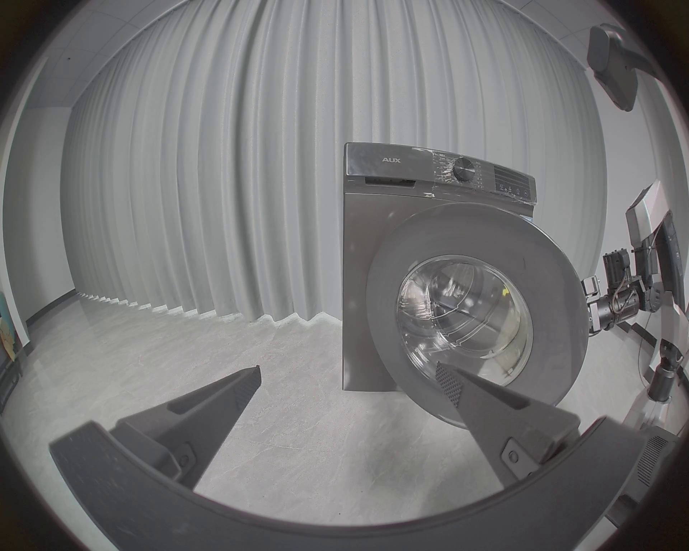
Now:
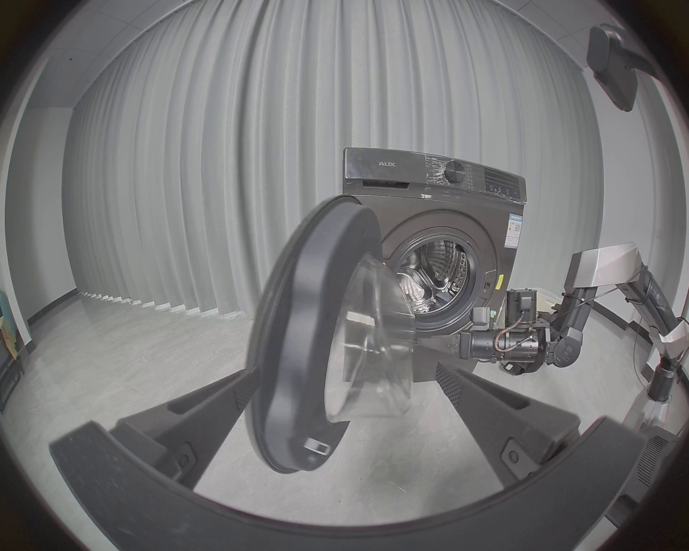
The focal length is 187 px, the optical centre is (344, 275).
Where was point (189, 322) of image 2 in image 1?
[185, 324]
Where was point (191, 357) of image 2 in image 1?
[187, 361]
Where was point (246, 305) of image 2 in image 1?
[244, 307]
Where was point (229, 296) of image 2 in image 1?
[227, 298]
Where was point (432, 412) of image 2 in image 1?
[436, 421]
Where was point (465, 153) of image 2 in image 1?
[470, 152]
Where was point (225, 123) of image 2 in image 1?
[222, 120]
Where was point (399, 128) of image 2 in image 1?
[402, 126]
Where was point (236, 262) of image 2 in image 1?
[233, 263]
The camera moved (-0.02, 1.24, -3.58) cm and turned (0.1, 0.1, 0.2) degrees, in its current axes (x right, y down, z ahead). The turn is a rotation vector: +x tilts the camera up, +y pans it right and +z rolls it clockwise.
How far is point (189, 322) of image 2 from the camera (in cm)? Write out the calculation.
In image 1: (185, 324)
Lens distortion: too large to triangulate
Depth ≈ 105.6 cm
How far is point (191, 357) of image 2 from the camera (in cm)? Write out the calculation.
In image 1: (187, 361)
Lens distortion: too large to triangulate
Depth ≈ 76.9 cm
